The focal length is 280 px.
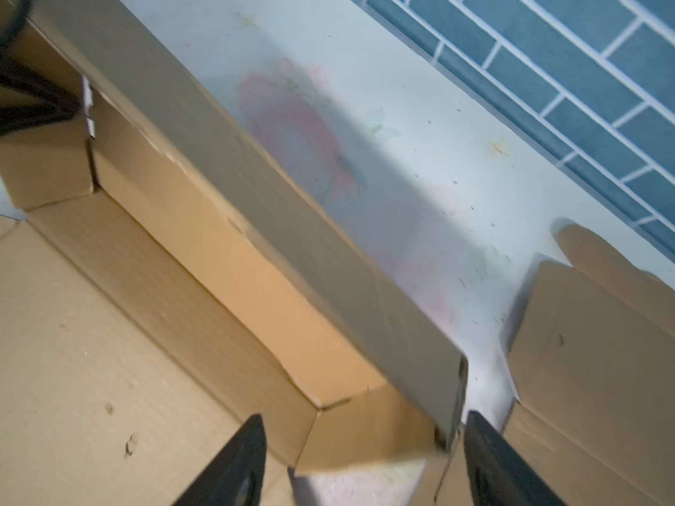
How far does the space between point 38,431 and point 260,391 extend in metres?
0.142

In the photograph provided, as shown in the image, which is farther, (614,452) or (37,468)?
(614,452)

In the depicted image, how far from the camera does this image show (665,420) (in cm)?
27.3

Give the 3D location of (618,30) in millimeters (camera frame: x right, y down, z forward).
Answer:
(258, -192, 250)

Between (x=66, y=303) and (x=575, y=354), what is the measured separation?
0.465 metres

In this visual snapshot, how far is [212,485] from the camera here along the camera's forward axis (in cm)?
6.6

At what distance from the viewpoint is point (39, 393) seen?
20.9 centimetres

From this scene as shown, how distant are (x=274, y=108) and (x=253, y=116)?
25 mm

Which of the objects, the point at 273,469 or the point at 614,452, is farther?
the point at 614,452

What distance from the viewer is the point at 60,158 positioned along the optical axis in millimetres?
224

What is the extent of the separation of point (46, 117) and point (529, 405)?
1.438ft

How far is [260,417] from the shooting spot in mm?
96

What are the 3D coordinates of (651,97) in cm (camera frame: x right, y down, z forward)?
(31.0, -14.5, 26.3)

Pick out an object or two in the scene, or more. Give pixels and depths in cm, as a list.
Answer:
- box (58,328): 22.1 cm

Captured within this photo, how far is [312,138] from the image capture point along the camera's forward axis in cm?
32.8

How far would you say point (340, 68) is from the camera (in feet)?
1.162

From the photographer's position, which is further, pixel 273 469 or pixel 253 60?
pixel 253 60

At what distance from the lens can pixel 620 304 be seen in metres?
0.301
